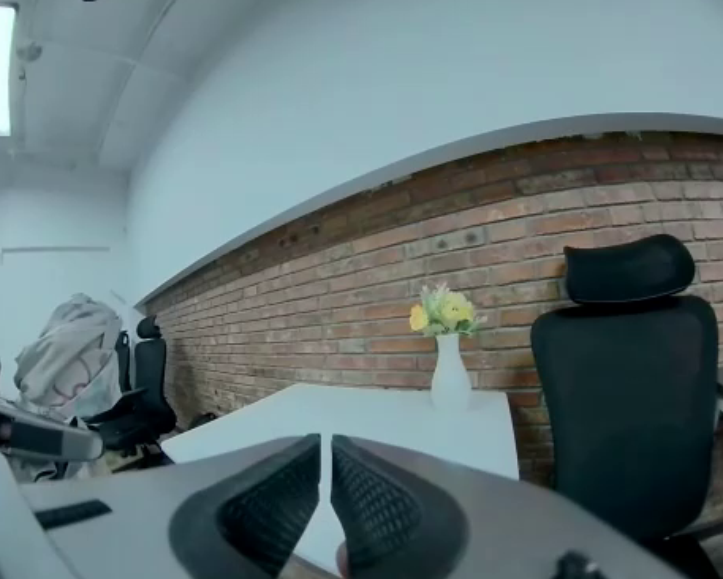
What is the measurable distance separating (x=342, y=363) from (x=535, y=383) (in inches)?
25.55

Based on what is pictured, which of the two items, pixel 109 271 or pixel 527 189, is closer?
pixel 527 189

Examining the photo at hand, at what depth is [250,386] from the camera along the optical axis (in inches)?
45.32

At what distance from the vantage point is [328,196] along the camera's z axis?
2.621 ft

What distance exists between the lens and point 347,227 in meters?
0.880

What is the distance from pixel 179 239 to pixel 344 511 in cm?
175.1

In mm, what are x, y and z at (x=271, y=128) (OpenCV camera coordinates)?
(-356, -692, 889)

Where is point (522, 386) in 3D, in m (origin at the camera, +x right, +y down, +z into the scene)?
(0.481, 0.268, 0.616)

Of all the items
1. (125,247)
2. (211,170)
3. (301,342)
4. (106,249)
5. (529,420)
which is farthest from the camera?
(125,247)

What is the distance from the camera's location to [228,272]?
4.027 ft

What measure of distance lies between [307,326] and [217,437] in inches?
21.51

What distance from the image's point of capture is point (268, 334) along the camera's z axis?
3.534ft

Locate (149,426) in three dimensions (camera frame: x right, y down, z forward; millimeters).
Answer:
(-1458, 931, 1106)

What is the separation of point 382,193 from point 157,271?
1.860m

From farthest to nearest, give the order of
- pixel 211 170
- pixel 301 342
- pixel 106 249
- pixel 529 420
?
1. pixel 106 249
2. pixel 211 170
3. pixel 301 342
4. pixel 529 420

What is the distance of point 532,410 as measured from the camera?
0.596 meters

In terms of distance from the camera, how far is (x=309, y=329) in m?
0.960

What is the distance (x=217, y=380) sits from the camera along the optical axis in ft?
4.367

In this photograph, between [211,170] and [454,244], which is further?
[211,170]

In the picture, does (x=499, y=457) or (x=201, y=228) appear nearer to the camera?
(x=499, y=457)

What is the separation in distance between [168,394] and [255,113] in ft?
8.534

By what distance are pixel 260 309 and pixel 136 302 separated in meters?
2.073

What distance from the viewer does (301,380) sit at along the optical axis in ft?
3.216
